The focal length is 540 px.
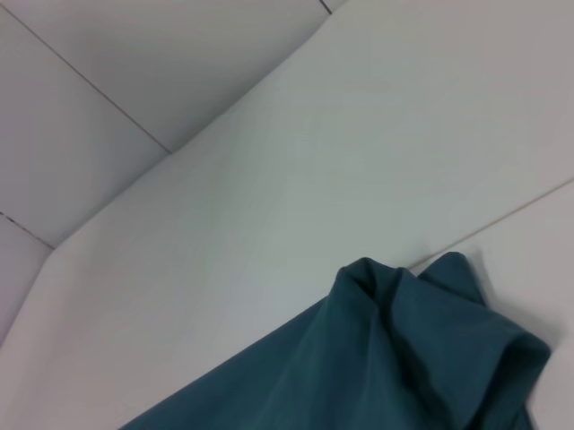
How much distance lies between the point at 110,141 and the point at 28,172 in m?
0.196

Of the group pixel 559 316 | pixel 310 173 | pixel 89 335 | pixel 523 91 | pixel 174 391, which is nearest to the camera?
pixel 559 316

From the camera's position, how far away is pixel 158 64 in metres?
0.922

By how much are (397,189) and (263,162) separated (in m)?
0.274

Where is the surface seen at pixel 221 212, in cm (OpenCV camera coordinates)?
(-8.9, -0.5, 68.2)

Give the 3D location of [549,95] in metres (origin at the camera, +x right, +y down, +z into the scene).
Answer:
(0.184, -0.087, 0.392)

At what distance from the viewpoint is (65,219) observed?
115.6 centimetres

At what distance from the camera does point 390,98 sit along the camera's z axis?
558 millimetres

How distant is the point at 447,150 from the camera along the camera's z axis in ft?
1.431

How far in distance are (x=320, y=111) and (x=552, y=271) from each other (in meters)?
0.411

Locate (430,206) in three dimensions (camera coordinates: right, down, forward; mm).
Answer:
(103, -8, 407)

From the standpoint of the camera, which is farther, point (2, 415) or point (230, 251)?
point (2, 415)

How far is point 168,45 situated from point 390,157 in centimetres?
55.3

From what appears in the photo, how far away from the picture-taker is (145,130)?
39.56 inches

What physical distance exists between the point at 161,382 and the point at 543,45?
17.64 inches

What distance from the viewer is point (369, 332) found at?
31.3 cm

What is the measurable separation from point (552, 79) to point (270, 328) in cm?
28.9

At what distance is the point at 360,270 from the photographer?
1.114ft

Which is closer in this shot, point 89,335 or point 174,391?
point 174,391

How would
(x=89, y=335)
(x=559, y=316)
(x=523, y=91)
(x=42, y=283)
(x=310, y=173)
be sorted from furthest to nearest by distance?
(x=42, y=283) → (x=89, y=335) → (x=310, y=173) → (x=523, y=91) → (x=559, y=316)

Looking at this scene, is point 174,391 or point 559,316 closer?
point 559,316

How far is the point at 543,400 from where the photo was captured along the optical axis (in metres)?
0.257

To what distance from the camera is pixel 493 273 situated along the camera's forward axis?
1.065 feet
